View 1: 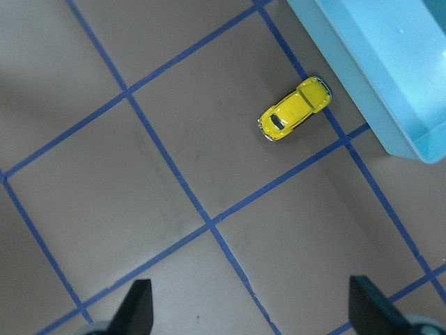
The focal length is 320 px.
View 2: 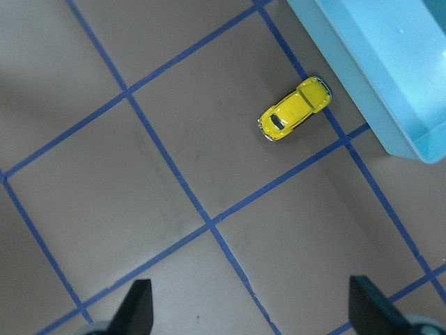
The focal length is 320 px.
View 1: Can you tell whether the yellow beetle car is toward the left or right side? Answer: right
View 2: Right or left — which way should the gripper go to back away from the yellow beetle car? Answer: left
